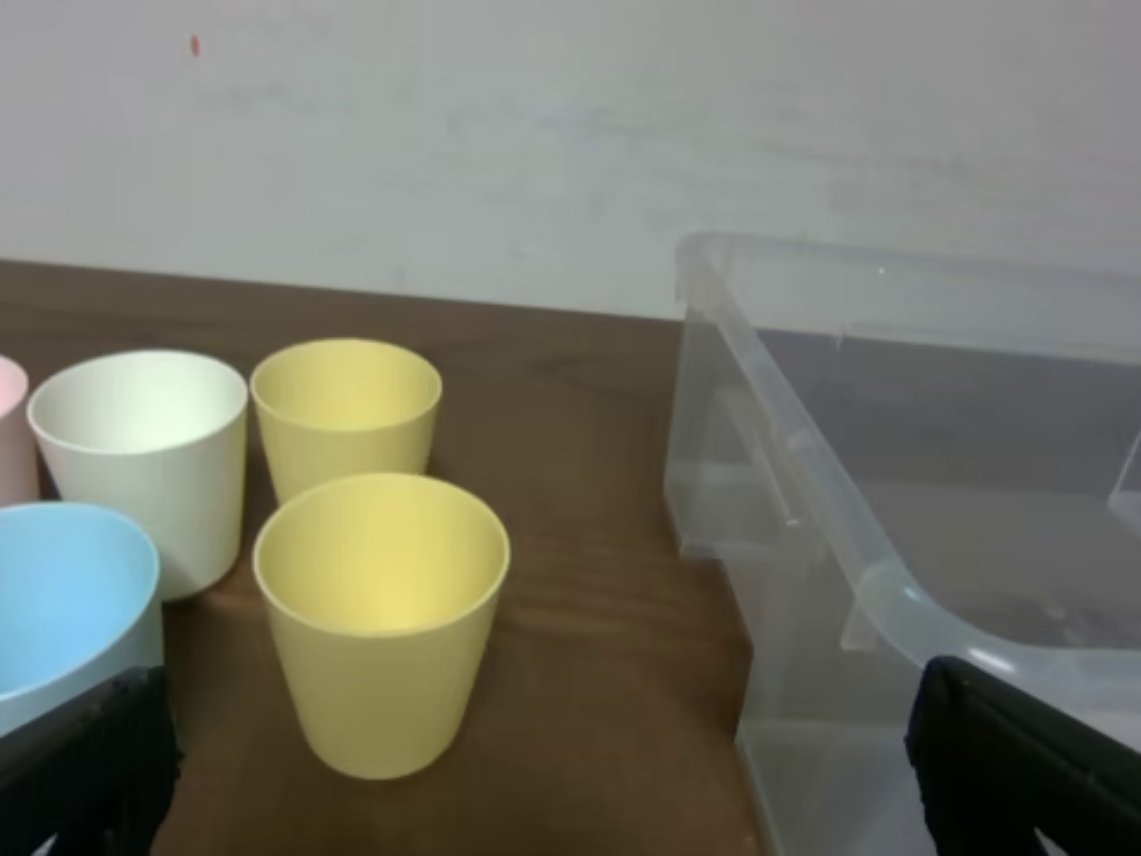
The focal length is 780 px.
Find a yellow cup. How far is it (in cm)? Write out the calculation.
Position in the image: (383, 548)
Endpoints: (358, 476), (438, 755)
Apparent span = sqrt((438 - 358)**2 + (755 - 476)**2) = 290 px
Actual span ~ 9.9 cm
Depth = focal length * actual span / apparent span = 780 * 9.9 / 290 = 26.6 cm
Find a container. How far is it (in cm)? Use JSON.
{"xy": [975, 462], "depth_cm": 44.6}
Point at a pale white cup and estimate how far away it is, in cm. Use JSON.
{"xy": [134, 414], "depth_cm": 32.4}
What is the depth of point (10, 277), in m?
0.558
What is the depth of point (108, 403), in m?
0.316
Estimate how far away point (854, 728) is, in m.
0.198
